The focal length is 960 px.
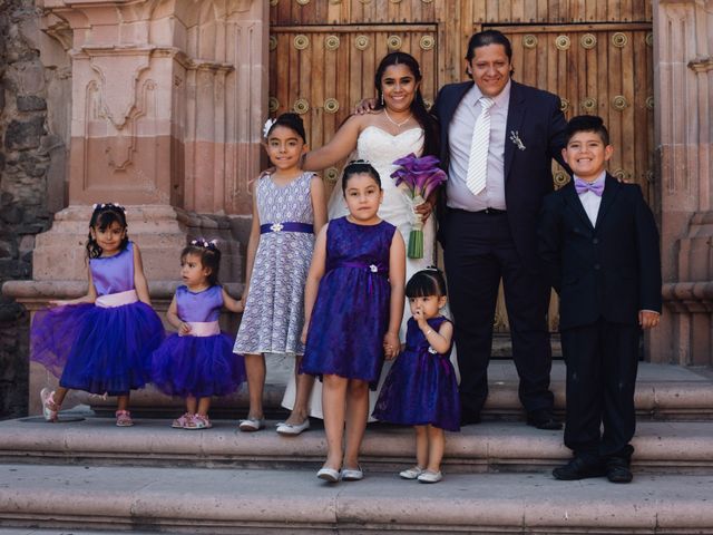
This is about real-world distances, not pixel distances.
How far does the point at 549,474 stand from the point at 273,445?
1346mm

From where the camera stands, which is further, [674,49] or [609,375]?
[674,49]

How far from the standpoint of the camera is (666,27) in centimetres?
669

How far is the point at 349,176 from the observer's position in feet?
14.9

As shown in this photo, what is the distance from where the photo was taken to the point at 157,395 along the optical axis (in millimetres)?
5539

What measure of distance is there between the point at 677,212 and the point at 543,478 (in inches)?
112

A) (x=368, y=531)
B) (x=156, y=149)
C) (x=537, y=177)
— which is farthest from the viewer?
(x=156, y=149)

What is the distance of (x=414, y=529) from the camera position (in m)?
4.02

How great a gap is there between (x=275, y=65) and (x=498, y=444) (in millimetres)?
3856

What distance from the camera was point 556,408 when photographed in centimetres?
518

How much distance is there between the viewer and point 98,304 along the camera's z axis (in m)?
5.38

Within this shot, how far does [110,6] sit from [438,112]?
2.78 meters

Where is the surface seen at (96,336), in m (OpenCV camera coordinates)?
(-1.42, 0.37, 5.21)

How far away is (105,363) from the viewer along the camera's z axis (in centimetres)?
510

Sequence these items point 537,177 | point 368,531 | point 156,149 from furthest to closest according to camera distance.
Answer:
point 156,149 → point 537,177 → point 368,531

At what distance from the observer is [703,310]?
20.7 ft

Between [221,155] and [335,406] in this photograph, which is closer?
[335,406]

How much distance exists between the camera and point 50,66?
24.2 feet

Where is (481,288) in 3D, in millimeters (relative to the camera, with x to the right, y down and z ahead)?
(657, 108, 5016)

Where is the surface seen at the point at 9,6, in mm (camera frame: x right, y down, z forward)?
(-2715, -2044, 7484)

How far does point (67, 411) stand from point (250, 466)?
167 cm

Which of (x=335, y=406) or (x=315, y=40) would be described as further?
(x=315, y=40)

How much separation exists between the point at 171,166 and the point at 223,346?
1.98 metres
